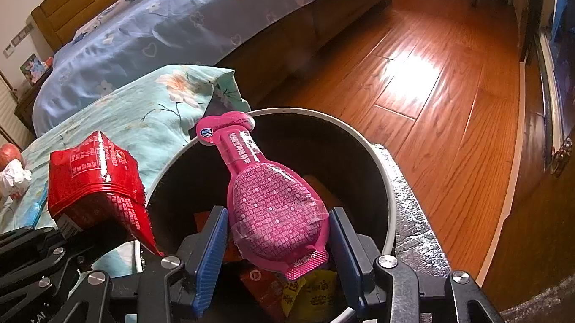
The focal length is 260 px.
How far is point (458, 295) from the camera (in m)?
0.06
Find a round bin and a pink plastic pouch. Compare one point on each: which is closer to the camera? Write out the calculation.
Round bin: at (316, 144), depth ≈ 23.8 cm
Pink plastic pouch: at (278, 220), depth ≈ 11.0 cm
Depths: 11.0 < 23.8
Closer to the camera: pink plastic pouch
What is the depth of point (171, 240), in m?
0.21
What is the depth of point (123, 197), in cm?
12.1
